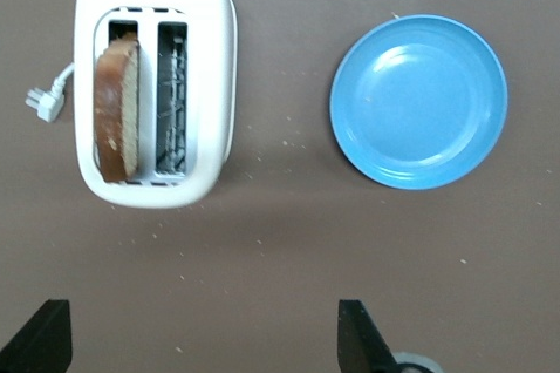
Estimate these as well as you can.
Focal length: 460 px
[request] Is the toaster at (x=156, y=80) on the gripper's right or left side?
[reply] left
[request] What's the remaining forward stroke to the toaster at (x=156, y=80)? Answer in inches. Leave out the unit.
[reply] 9.1
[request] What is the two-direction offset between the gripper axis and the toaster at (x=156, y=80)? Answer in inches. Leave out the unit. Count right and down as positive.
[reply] (-2.2, -3.6)
